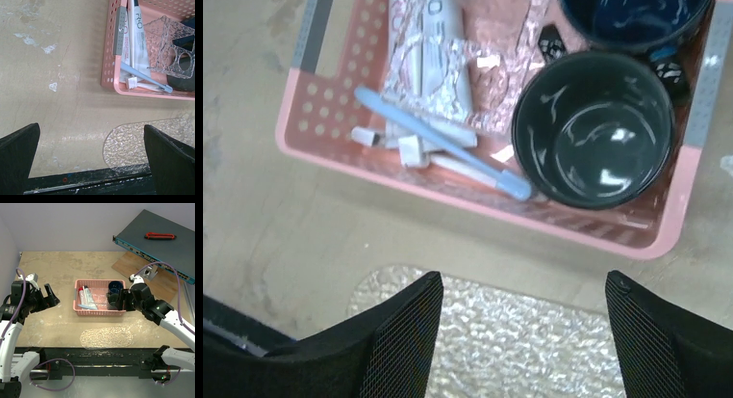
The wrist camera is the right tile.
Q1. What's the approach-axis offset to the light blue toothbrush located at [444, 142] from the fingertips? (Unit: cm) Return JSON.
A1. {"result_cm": 17.6}

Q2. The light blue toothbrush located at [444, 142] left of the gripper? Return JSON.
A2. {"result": true}

